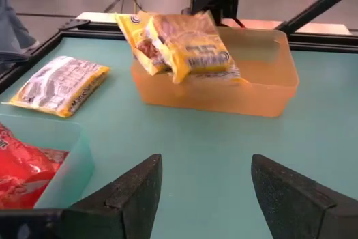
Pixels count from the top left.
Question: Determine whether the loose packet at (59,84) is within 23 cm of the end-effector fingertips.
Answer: no

